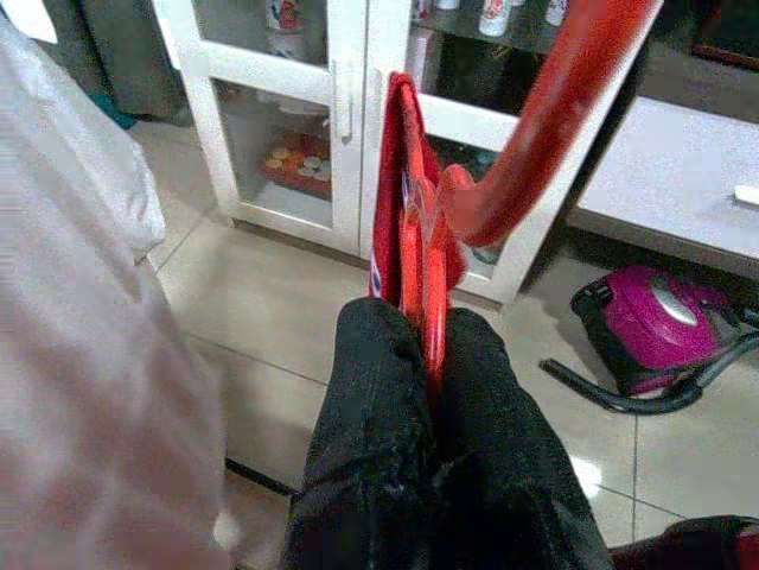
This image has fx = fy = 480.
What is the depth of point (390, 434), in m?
0.06
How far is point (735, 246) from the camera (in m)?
0.73
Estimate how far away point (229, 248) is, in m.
1.12
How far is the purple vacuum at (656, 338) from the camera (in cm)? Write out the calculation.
True span ≈ 27.4 cm
Edge pixels: (621, 411), (685, 281)
Apparent span = √((685 - 621)² + (411 - 281)²) = 145 px
Depth = focal length × true span / apparent span = 480 × 27.4 / 145 = 90.7 cm
